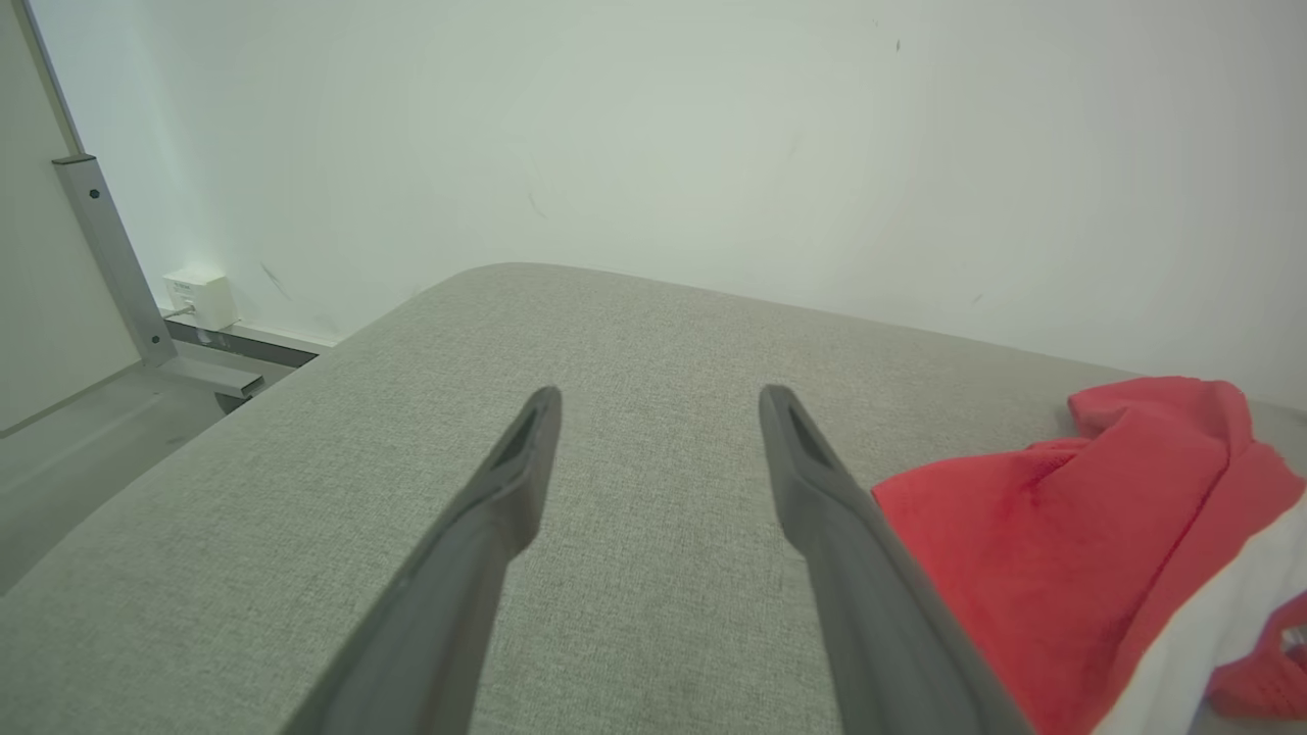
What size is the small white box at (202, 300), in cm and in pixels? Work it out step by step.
Actual size ≈ 11.3 cm
Opposite edges: (191, 267), (212, 330)
Size in the image = √((212 − 191)² + (330 − 267)²) = 66 px
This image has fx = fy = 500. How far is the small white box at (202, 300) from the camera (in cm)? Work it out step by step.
Depth = focal length × actual size / size in the image = 500 × 11.3 / 66 = 85.6 cm
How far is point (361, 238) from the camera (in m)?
0.73
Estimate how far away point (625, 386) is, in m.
0.33
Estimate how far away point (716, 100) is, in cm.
56.1
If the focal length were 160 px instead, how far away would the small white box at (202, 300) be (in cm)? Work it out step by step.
Depth = focal length × actual size / size in the image = 160 × 11.3 / 66 = 27.4 cm
